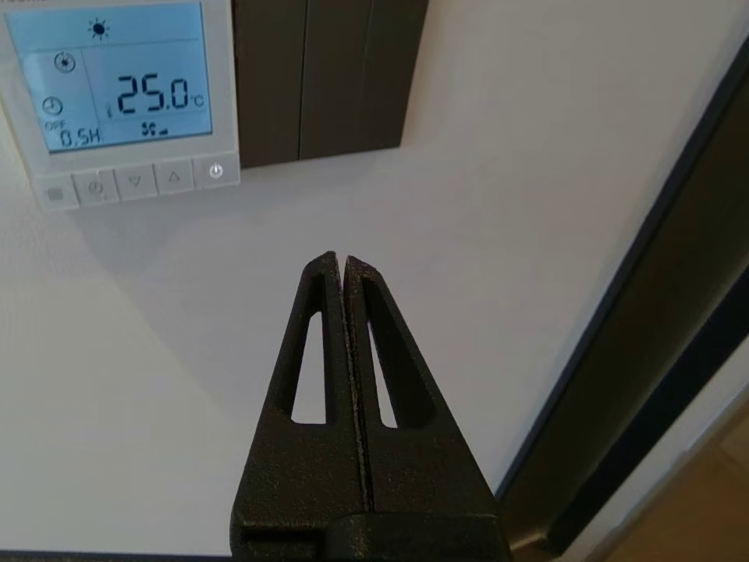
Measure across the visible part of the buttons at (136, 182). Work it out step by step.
Real span ≈ 1.5 cm
Edges: (117, 186), (154, 180)
Apparent span = √((154 − 117)² + (186 − 180)²) = 37 px
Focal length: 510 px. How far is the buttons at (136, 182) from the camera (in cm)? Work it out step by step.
Depth = focal length × real span ÷ apparent span = 510 × 1.5 ÷ 37 = 20.7 cm
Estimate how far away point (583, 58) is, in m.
0.258
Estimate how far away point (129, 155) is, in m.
0.198
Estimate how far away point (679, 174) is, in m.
0.340
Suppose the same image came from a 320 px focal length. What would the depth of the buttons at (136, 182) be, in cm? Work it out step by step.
Depth = focal length × real span ÷ apparent span = 320 × 1.5 ÷ 37 = 13.0 cm
